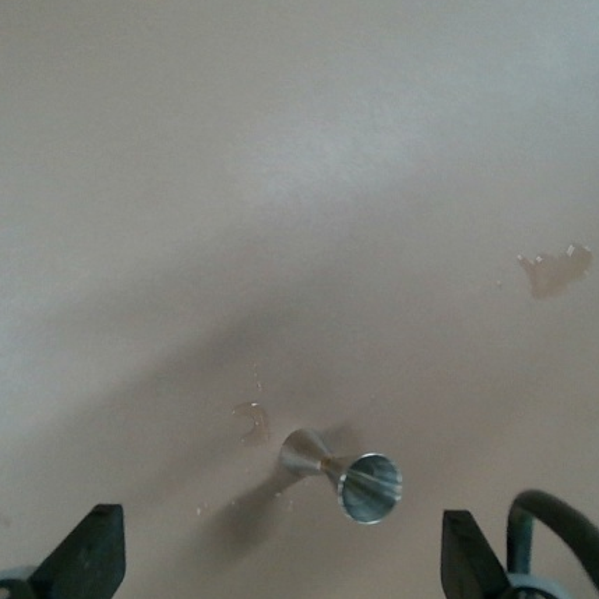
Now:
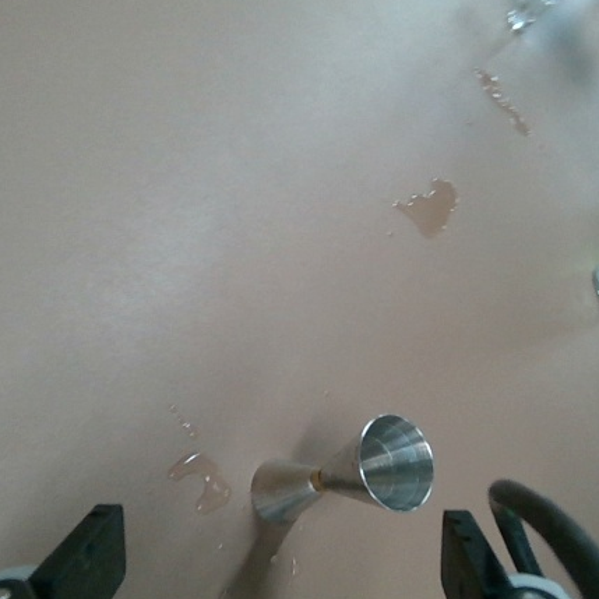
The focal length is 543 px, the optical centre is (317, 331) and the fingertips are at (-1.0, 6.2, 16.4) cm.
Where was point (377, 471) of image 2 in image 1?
[360, 484]
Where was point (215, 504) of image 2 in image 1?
[255, 442]
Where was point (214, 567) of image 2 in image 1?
[236, 482]
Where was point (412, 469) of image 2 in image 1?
[381, 498]
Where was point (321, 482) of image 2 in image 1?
[325, 468]
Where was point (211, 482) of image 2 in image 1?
[258, 426]
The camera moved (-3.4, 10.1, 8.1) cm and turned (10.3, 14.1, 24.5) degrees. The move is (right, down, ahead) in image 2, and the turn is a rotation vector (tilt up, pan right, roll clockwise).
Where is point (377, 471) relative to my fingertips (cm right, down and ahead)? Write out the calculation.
Match in image 1: (360, 484)
Lens distortion: small
Without the rotation = (360, 484) rotated by (-10.3, -14.1, -24.5) degrees = (313, 587)
Parallax in y = 587 - 471 = 116 px
Pixels from centre = 587 - 331 = 256 px
Depth = (focal length · move down - pixels from centre · move ahead) / parallax = (543 · 10.1 - 256 · 8.1) / 116 = (5484.3 - 2073.6) / 116 = 3410.7 / 116 = 29.4 cm
Right of the camera = (x - centre x) · depth / focal length = (377 - 317) · 29.4 / 543 = 3.2 cm
Down from the camera = (y - centre y) · depth / focal length = (471 - 331) · 29.4 / 543 = 7.6 cm
Offset = (right, down, depth) - fingertips = (3.2, 7.6, 29.4) - (-1.0, 6.2, 16.4) = (4.2, 1.4, 13.0) cm
If I closed now, would that point be between the fingertips? no
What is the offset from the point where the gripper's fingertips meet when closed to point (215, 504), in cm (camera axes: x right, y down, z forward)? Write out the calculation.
Match in image 1: (255, 442)
Lens distortion: small
Without the rotation = (255, 442) rotated by (-10.3, -14.1, -24.5) degrees = (190, 603)
Parallax in y = 603 - 504 = 99 px
Pixels from centre = 603 - 331 = 272 px
Depth = (focal length · move down - pixels from centre · move ahead) / parallax = (543 · 10.1 - 272 · 8.1) / 99 = (5484.3 - 2203.2) / 99 = 3281.1 / 99 = 33.1 cm
Right of the camera = (x - centre x) · depth / focal length = (215 - 317) · 33.1 / 543 = -6.2 cm
Down from the camera = (y - centre y) · depth / focal length = (504 - 331) · 33.1 / 543 = 10.5 cm
Offset = (right, down, depth) - fingertips = (-6.2, 10.5, 33.1) - (-1.0, 6.2, 16.4) = (-5.2, 4.3, 16.7) cm
If I closed now, would that point be between the fingertips? no
